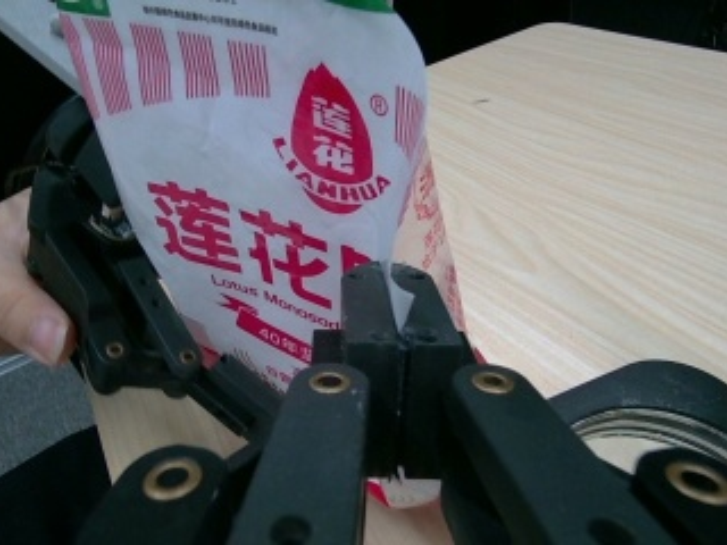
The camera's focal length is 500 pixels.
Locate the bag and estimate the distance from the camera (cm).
column 280, row 194, 13.0 centimetres
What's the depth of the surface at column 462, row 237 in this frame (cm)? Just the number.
31.4
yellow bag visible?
Nope.
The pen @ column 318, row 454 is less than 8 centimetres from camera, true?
Not in frame.
